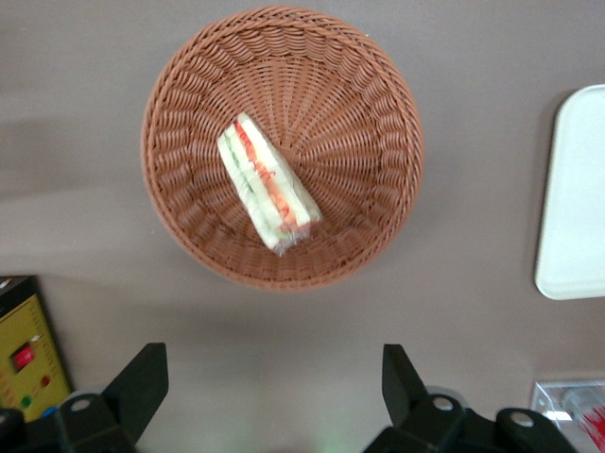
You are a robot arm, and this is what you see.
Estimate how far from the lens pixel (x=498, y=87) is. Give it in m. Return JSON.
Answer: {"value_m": 0.403}
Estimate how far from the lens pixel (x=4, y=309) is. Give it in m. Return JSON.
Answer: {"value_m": 0.436}
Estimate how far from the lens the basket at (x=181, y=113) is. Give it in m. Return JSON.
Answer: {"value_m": 0.391}
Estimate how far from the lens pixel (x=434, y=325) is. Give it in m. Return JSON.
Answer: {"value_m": 0.512}
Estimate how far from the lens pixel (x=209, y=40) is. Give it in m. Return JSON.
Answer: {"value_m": 0.339}
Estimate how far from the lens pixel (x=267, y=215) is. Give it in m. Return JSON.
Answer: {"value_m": 0.336}
